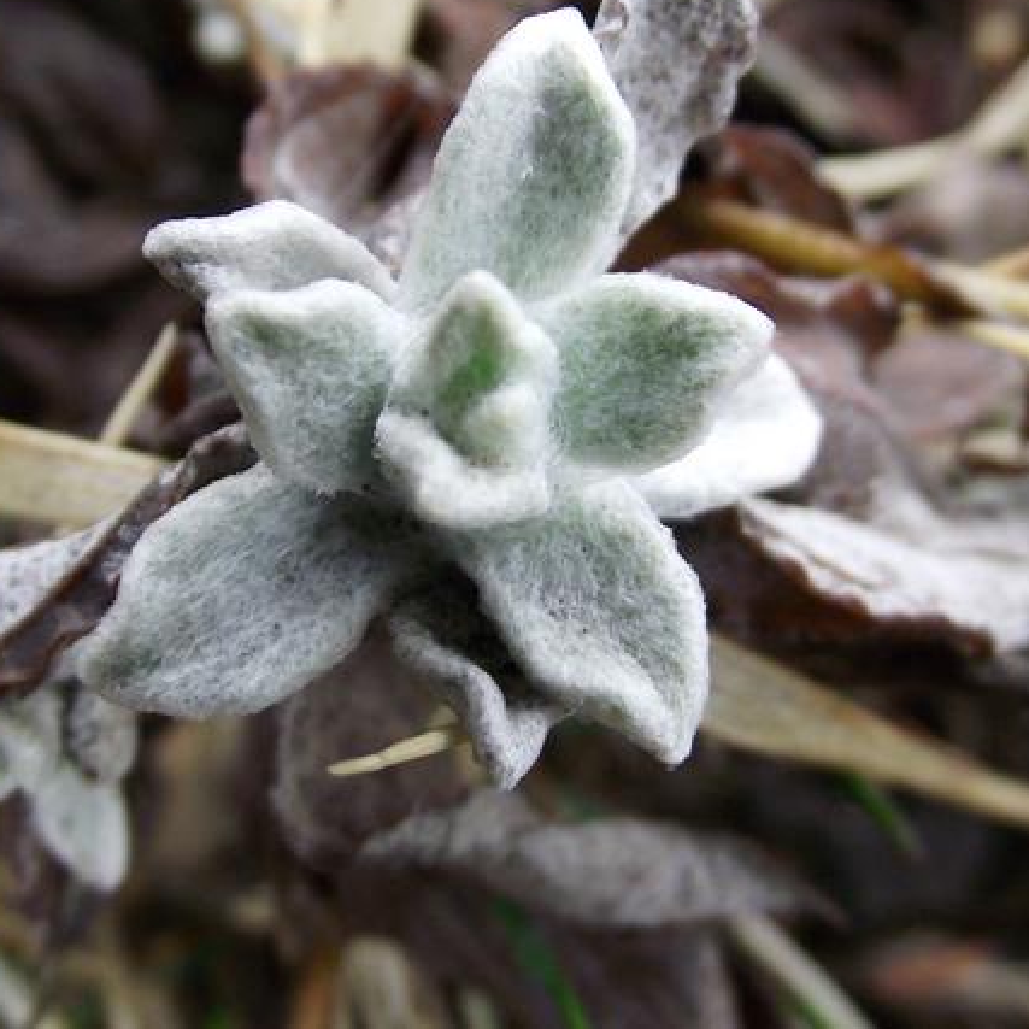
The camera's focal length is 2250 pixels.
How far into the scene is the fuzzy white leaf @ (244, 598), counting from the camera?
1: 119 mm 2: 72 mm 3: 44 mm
1
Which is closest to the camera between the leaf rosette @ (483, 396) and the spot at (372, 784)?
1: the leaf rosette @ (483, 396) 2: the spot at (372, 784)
1
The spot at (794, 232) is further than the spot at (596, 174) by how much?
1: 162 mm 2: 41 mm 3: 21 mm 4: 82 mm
2
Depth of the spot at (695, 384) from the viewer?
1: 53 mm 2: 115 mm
2
